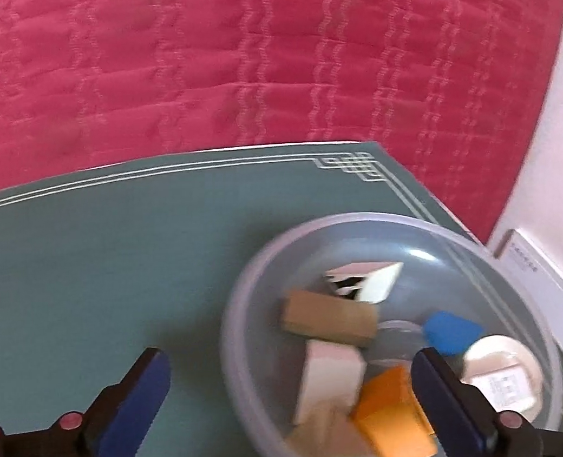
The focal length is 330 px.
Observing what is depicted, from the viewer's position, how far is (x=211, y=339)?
0.20m

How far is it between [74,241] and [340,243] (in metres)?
0.23

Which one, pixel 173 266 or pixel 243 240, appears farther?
pixel 243 240

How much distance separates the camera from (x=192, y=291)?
0.747ft

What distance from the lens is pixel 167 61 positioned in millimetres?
334

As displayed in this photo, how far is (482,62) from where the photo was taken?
0.44m

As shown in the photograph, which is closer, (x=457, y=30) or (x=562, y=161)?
(x=457, y=30)

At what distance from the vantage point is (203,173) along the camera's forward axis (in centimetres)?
35.4

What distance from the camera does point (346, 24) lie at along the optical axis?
36.6 cm

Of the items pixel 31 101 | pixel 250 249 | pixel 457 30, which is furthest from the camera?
pixel 457 30

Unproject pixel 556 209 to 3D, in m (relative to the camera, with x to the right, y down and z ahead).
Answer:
(0.653, -0.063, 0.597)

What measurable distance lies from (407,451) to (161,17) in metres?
0.43

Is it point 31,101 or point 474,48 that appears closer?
point 31,101

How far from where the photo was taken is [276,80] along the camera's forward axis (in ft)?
1.28

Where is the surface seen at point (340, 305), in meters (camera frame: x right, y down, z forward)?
(0.037, 0.048, 0.205)

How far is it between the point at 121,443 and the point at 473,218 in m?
0.80

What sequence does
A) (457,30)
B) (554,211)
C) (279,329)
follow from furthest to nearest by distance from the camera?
(554,211)
(457,30)
(279,329)

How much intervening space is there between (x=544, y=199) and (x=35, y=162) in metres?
0.99

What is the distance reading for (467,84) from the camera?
46.8 centimetres

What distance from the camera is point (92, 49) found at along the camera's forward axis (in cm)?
29.1

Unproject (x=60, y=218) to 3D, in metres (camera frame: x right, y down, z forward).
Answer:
(-0.219, -0.014, 0.279)

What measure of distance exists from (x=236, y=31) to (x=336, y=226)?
265 mm

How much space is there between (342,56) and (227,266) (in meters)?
0.32
